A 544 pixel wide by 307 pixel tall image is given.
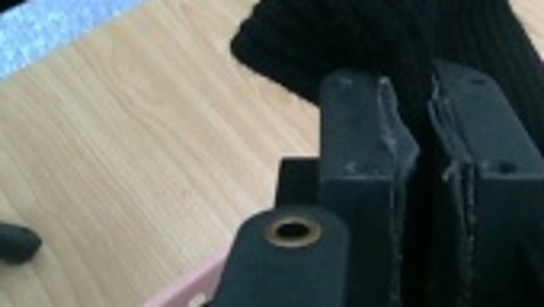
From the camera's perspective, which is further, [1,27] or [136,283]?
[1,27]

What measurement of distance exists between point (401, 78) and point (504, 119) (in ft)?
0.075

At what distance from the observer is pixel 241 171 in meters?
0.434

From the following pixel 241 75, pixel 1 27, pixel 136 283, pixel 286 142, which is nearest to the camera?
pixel 136 283

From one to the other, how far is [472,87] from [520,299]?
3.1 cm

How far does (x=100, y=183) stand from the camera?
44.7cm

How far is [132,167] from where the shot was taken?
1.476 ft

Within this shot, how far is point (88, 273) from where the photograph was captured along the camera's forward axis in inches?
16.18

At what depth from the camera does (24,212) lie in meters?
0.445

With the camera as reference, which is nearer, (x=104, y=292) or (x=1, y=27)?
(x=104, y=292)

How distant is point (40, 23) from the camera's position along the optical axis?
1541 mm

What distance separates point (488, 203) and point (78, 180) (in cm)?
40.4

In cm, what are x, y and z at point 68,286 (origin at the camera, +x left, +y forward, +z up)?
(11.1, 40.9, -7.2)

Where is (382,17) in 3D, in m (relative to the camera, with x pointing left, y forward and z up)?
(-0.018, 0.110, 0.022)

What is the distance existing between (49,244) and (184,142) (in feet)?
0.323

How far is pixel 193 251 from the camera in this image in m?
0.407

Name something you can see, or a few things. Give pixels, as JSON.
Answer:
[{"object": "sock", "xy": [385, 1]}]

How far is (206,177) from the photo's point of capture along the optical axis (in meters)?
0.435
